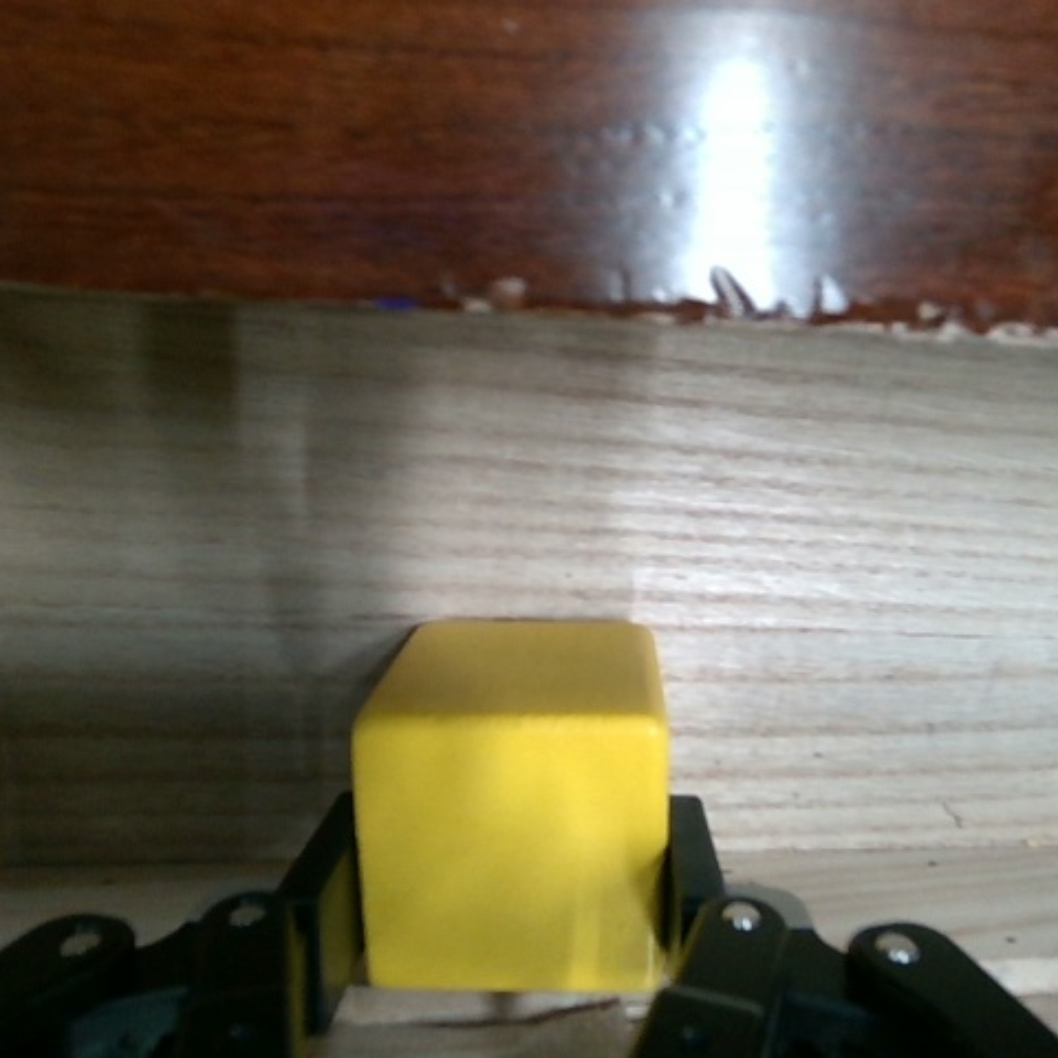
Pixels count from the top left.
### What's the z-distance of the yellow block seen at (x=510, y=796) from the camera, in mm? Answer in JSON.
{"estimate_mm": 130}

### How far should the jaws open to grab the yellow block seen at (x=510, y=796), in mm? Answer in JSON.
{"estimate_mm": 48}

